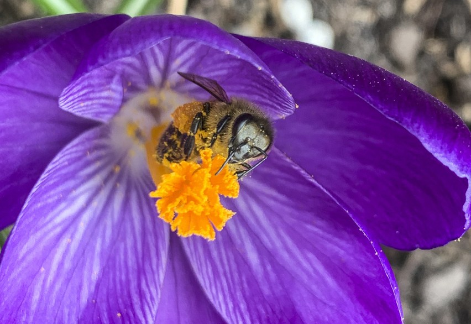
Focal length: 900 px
the flower center z distance from camera: 9.0 cm
